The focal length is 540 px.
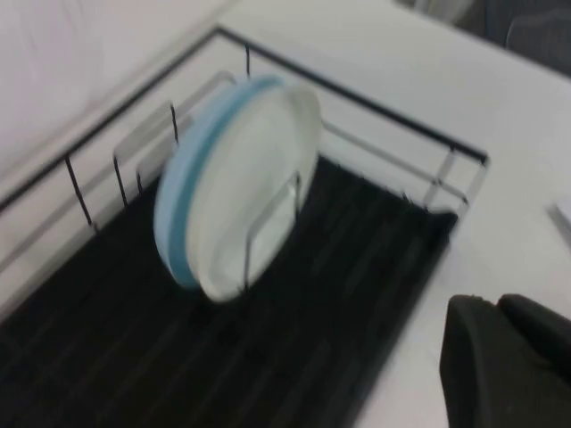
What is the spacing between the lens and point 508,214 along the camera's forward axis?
572 mm

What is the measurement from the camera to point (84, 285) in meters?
0.49

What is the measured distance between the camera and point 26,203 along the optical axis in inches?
22.78

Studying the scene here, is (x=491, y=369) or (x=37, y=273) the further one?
(x=37, y=273)

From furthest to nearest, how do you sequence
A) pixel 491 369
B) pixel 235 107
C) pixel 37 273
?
1. pixel 37 273
2. pixel 235 107
3. pixel 491 369

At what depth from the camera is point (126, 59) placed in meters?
0.68

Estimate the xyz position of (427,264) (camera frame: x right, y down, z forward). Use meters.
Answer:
(0.139, 0.041, 0.509)

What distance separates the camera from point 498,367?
83 millimetres

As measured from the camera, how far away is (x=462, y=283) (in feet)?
1.72

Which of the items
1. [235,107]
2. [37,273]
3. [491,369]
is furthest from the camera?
[37,273]

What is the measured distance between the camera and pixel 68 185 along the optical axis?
0.59m

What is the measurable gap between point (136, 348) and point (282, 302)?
12.9 centimetres

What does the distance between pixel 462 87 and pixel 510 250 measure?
24.4 centimetres

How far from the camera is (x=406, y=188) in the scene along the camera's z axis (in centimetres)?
59.1

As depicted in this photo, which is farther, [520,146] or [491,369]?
[520,146]

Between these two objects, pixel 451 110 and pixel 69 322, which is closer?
pixel 69 322

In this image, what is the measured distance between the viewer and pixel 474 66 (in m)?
0.71

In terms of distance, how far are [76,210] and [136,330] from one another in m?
0.17

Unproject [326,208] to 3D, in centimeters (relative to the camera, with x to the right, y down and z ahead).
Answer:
(4.8, -1.3, 54.8)

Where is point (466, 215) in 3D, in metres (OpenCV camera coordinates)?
(0.197, -0.006, 0.573)

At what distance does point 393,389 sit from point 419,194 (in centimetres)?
21.8

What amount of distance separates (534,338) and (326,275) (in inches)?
16.08
